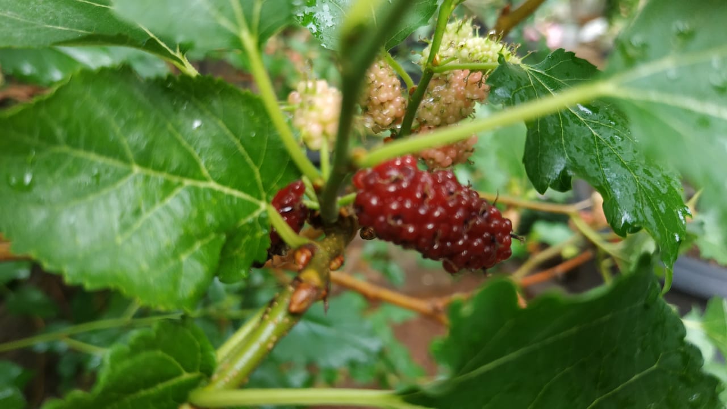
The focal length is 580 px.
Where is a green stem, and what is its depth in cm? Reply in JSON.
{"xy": [485, 124], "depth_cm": 7.7}
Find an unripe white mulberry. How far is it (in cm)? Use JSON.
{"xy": [382, 98], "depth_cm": 12.1}
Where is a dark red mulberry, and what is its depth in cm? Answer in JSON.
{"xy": [431, 215], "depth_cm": 9.8}
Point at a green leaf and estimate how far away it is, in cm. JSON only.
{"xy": [569, 351], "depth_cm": 9.2}
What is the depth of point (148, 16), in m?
0.09
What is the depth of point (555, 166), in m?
0.11
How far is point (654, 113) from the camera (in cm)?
8.0
